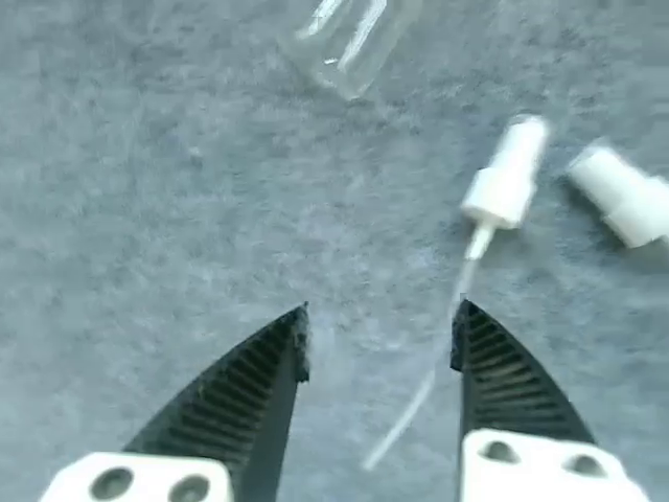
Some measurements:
Prompt: camera to the spot at pixel (617, 197) distance pls
(Unit: metres)
Response: 0.176 m

Prompt: hey which is further back, the spot at pixel (207, 451) or the spot at pixel (567, 274)
Response: the spot at pixel (567, 274)

Prompt: Range to the spot at pixel (445, 448)? (Unit: metres)
Response: 0.201 m

Prompt: Depth to the spot at pixel (488, 169), please. (Unit: metres)
Response: 0.183 m

Prompt: Camera distance of the spot at pixel (159, 482)? (Unit: metres)
Response: 0.070 m

Prompt: camera to the spot at pixel (655, 433) distance pls
(Unit: metres)
Response: 0.186 m

